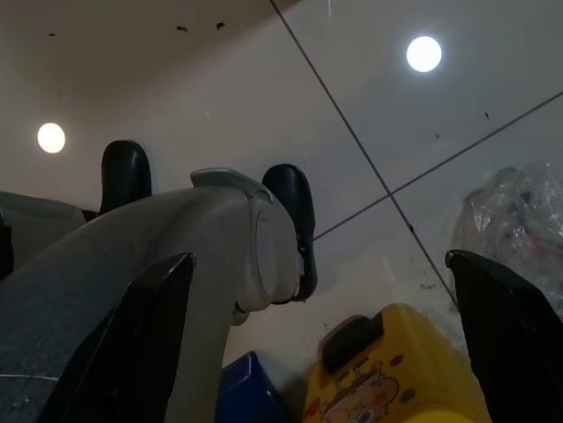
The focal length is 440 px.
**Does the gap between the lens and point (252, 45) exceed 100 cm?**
No

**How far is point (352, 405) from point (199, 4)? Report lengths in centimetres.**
Roughly 52.8 cm

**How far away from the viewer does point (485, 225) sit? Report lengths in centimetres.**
Roughly 57.7 cm

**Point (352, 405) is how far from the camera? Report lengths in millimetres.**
Roughly 481 mm

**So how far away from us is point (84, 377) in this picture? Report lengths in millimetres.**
Roughly 73 mm

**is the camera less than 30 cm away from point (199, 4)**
No

